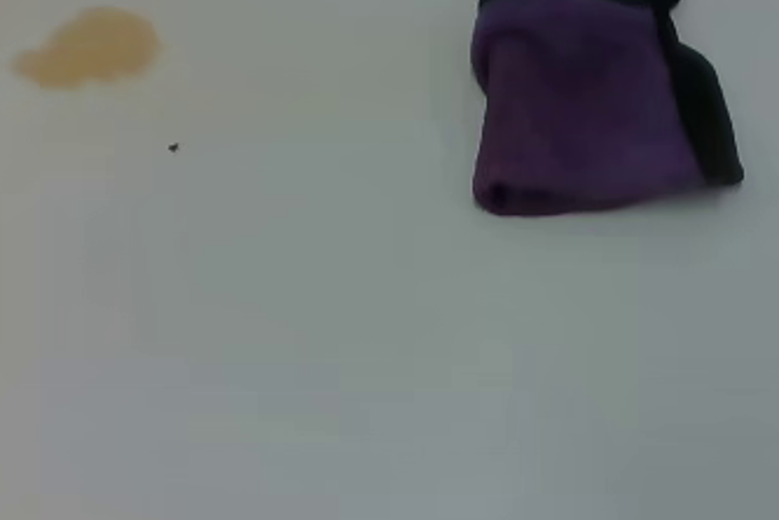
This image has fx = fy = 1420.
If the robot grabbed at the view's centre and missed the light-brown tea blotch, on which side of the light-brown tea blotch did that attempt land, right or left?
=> right
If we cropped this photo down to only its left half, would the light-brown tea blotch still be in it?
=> yes
